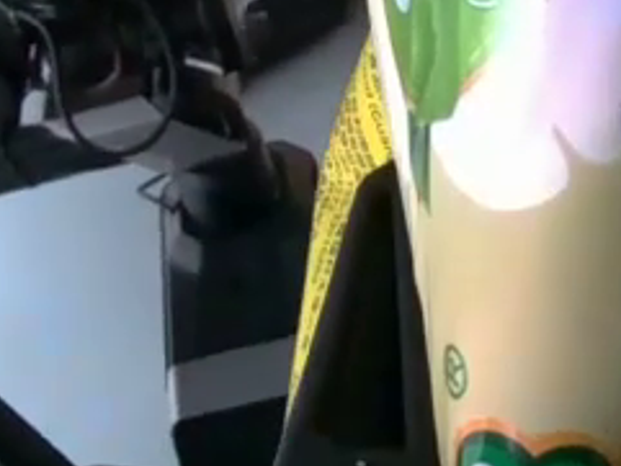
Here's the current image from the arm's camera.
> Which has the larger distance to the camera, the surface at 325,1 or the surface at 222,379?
the surface at 325,1
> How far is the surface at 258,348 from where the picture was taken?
66.2 cm
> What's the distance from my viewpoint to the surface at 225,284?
69.8 cm
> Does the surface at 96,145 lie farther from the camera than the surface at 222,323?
no
